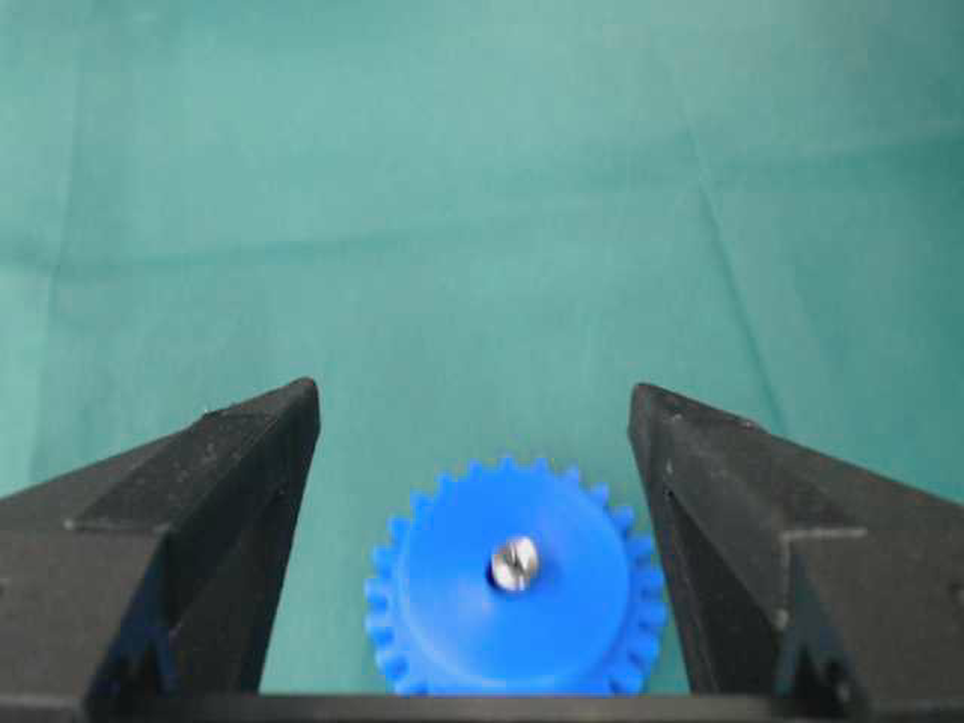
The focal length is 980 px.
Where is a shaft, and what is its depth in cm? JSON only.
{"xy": [512, 565], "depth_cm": 23.8}
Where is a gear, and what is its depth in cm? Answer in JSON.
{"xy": [515, 604], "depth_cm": 24.1}
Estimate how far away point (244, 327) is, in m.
0.345
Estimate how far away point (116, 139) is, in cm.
39.5
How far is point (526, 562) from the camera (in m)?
0.238
